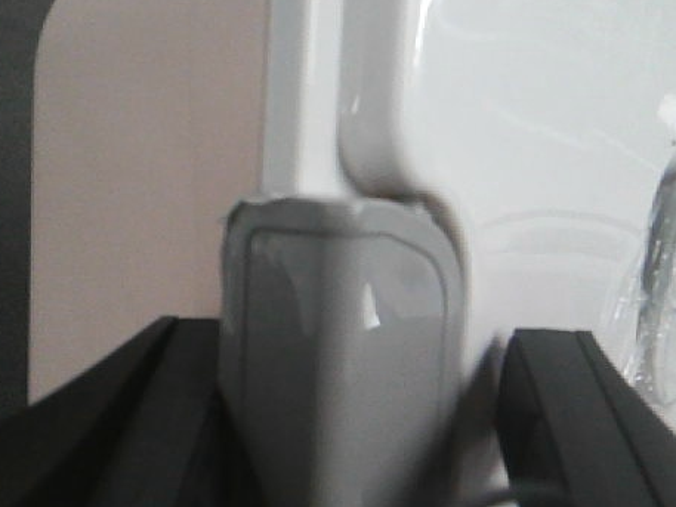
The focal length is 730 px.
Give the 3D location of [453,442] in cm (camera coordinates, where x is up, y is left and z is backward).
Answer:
(-2.7, -1.7, -10.6)

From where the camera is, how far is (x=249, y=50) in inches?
3.83

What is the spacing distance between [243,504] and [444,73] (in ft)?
0.207

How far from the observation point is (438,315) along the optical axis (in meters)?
0.096

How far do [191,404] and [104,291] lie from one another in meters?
0.050

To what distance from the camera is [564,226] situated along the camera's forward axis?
0.389ft

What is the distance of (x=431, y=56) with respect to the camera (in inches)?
3.78

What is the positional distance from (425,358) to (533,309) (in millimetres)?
31

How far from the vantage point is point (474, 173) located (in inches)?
4.17

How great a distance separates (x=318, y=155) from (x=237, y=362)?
29 millimetres

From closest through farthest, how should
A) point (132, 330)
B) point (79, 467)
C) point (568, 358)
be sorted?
point (79, 467) < point (568, 358) < point (132, 330)

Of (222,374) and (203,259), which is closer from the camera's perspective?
(222,374)

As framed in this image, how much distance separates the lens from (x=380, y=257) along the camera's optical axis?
3.43 inches

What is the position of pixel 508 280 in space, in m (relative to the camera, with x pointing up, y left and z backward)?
(-0.004, -0.027, -0.115)

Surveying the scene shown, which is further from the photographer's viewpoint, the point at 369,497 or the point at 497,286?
the point at 497,286

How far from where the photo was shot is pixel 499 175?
0.361ft

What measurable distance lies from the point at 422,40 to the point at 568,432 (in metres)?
0.052

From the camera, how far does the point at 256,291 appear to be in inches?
3.43

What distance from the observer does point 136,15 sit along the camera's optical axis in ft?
0.379

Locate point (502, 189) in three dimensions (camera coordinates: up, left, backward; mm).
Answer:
(10, -26, -112)

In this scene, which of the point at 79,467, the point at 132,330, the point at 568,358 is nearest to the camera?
the point at 79,467

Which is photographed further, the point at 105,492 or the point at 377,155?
the point at 377,155

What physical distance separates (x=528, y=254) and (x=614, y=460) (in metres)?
0.043
